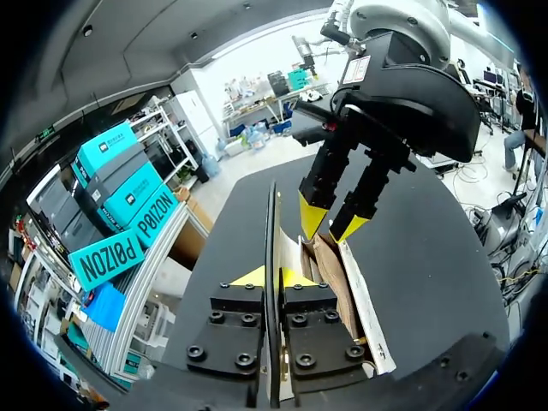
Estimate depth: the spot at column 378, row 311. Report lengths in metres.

0.214 m

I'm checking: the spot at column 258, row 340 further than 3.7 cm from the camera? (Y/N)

Y

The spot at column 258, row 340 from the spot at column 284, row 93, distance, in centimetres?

491.6 cm

